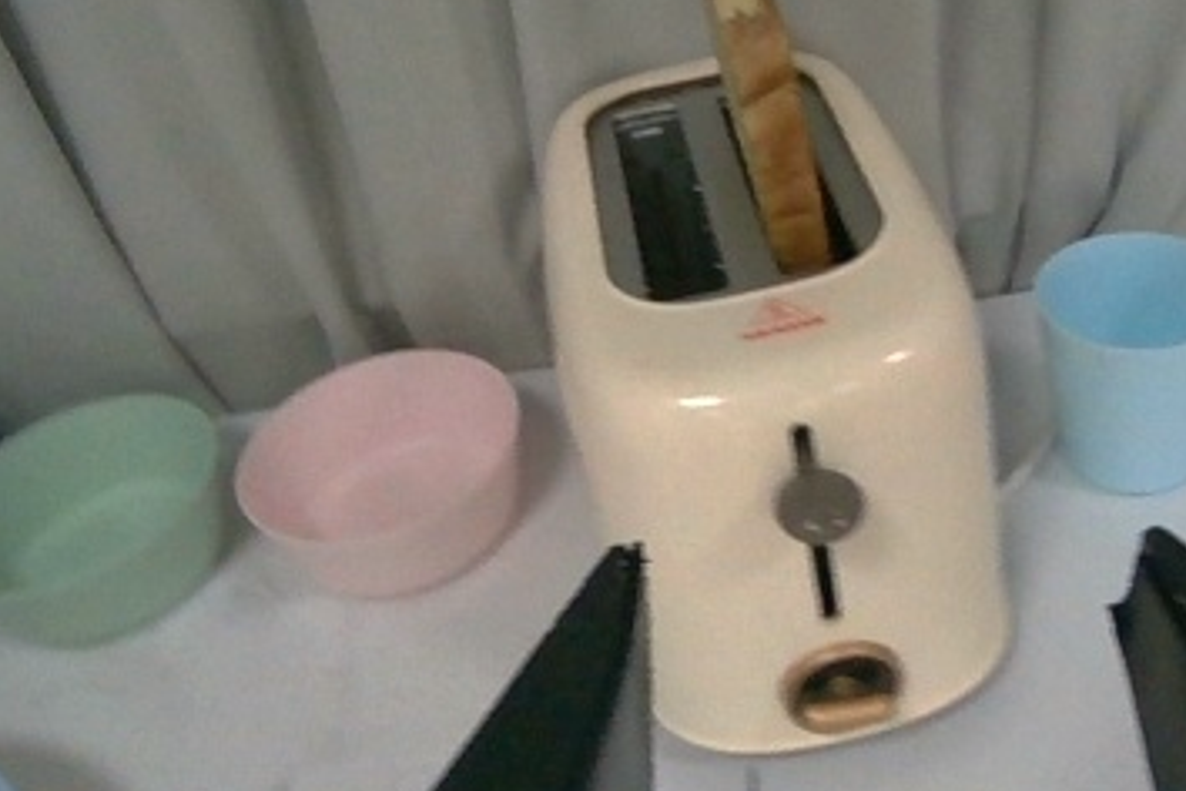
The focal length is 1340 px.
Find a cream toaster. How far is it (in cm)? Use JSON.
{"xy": [778, 430], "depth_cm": 37.3}
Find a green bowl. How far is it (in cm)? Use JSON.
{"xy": [82, 531], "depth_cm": 58.3}
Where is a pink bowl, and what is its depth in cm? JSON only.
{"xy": [376, 474], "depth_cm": 58.9}
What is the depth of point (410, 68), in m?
0.52
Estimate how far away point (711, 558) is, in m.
0.39
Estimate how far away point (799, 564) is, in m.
0.39
